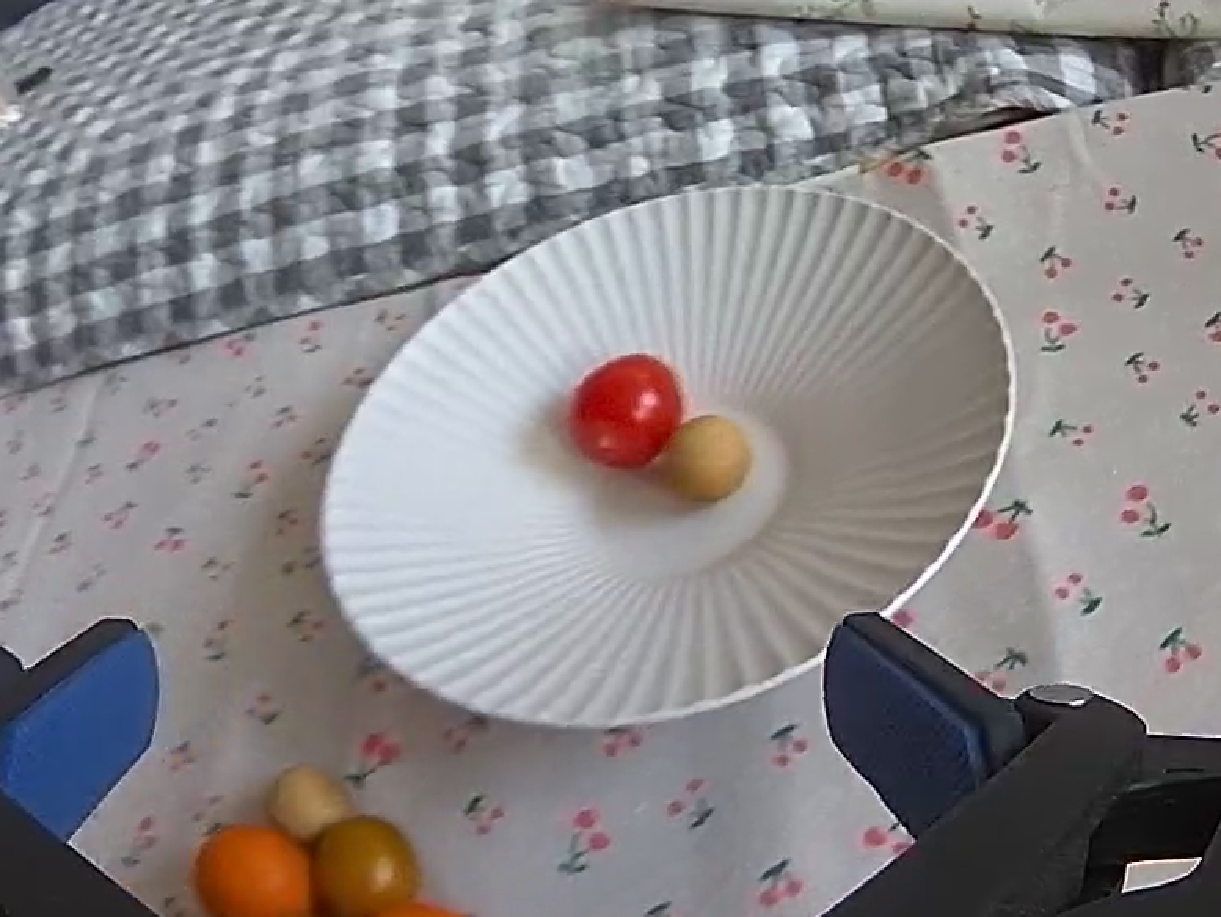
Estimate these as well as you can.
Drawing a vertical divider line midway between the orange tomato at (251, 870) and the red tomato at (626, 409), which side of it is the orange tomato at (251, 870) on, left or right?
left

If you cut the photo vertically between the red tomato at (626, 409) and the orange tomato at (251, 870), would the orange tomato at (251, 870) be on the left-hand piece?
yes

